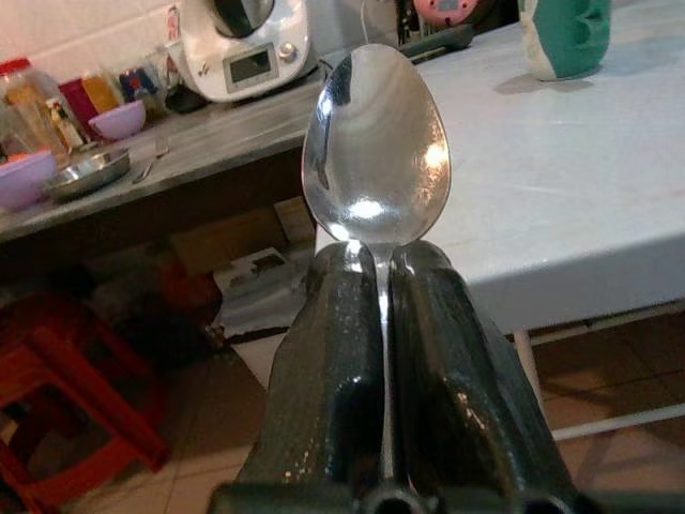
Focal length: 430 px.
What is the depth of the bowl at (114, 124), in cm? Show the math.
True size ≈ 11.9 cm
Opposite edges: (97, 132), (145, 112)
Apparent size = √((145 − 97)² + (132 − 112)²) = 52 px
Depth = focal length × true size ÷ apparent size = 430 × 11.9 ÷ 52 = 98.4 cm
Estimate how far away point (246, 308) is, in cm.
107.2
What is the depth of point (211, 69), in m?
0.93
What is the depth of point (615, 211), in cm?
22.5
